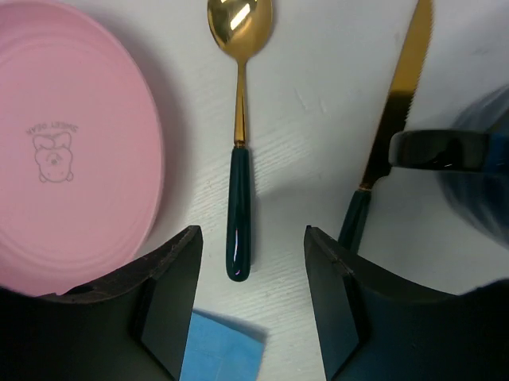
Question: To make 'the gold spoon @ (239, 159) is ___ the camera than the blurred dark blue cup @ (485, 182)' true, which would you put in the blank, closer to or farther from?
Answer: farther from

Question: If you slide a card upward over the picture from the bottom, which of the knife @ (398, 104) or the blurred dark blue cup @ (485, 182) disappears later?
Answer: the knife

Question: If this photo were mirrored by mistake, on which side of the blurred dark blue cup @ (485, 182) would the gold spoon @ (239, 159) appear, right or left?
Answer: right

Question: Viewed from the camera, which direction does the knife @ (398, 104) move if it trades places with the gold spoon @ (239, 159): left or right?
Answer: left

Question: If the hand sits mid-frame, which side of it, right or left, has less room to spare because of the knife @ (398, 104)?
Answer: right

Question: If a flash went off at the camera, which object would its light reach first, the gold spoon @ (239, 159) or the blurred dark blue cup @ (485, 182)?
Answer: the blurred dark blue cup

